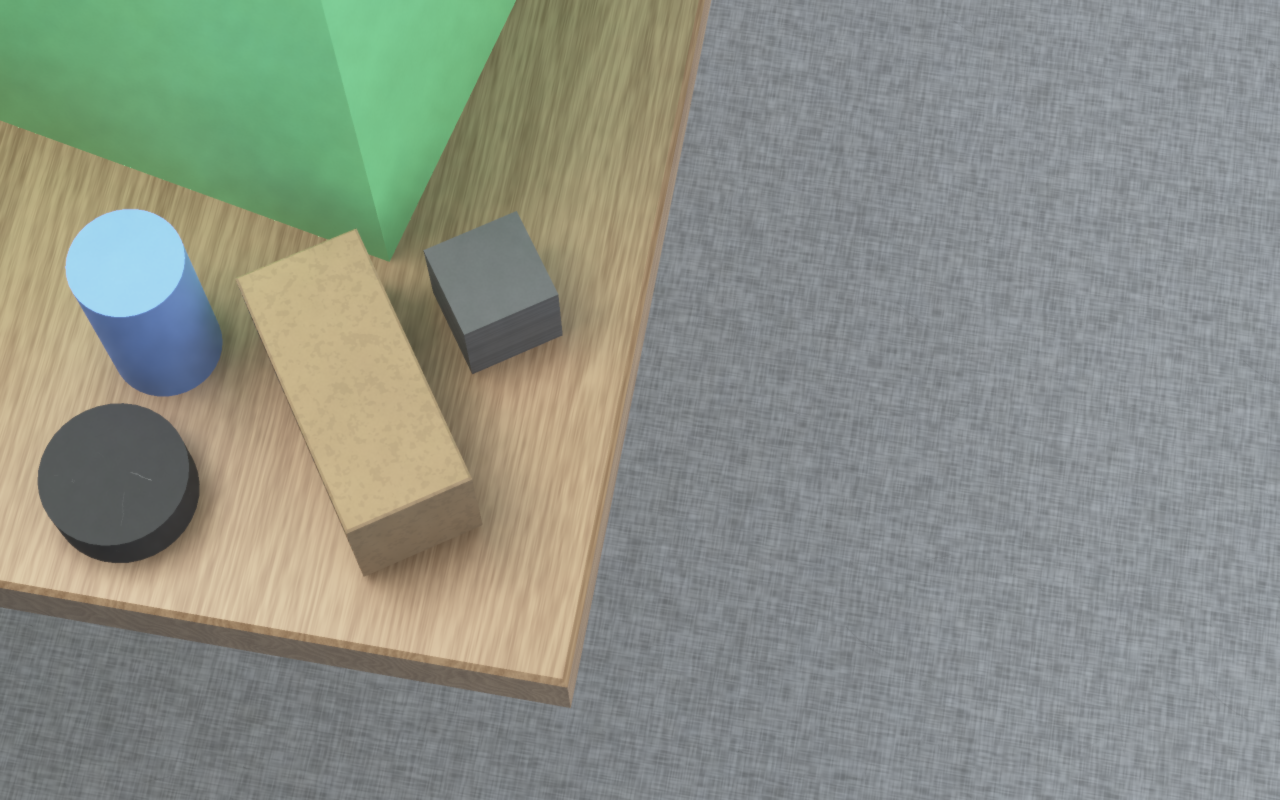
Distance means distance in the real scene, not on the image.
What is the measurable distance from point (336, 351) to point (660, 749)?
0.704 meters

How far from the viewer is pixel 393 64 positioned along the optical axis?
2.352ft

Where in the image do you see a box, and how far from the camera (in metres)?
(361, 402), 0.722 metres

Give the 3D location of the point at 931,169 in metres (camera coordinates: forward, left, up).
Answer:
(1.530, -0.192, 0.152)

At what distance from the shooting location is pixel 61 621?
1.422m

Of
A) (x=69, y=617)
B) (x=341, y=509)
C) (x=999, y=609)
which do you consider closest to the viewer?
(x=341, y=509)

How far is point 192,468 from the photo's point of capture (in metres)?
0.750

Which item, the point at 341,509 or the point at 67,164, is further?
the point at 67,164

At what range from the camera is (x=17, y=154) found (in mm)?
807

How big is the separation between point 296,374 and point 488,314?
6.5 centimetres

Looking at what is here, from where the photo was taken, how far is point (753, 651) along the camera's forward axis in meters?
1.409

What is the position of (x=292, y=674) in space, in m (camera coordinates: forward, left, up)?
(1.408, 0.211, -0.167)

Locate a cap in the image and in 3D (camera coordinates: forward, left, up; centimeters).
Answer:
(118, 483), at (74.1, 16.7, -2.7)

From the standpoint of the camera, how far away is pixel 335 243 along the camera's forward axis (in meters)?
0.743

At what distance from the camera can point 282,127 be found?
72.2cm

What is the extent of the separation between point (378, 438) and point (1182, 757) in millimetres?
803

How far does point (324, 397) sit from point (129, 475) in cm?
7.2

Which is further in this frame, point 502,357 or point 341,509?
point 502,357

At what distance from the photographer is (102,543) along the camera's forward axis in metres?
0.734
